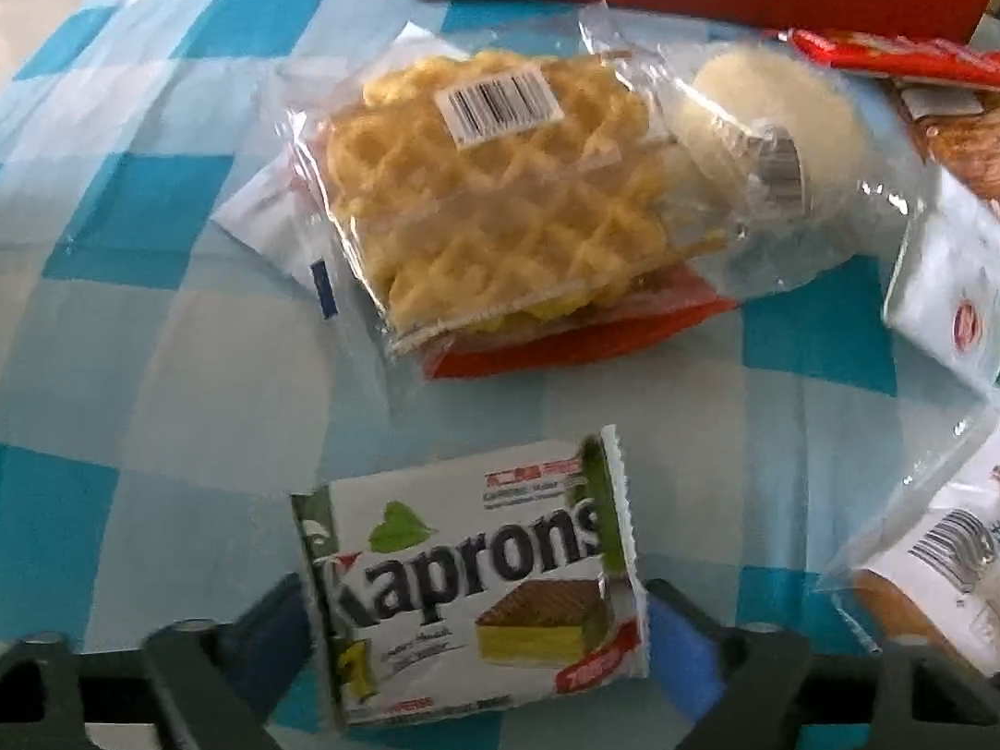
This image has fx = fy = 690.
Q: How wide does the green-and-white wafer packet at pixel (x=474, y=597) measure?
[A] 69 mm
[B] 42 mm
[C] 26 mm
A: A
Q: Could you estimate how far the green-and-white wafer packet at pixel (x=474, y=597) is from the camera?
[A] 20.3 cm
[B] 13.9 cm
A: B
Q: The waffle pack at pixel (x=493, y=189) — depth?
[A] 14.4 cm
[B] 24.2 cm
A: A
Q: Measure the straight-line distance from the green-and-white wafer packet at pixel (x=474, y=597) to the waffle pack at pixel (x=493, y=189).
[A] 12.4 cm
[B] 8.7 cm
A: B
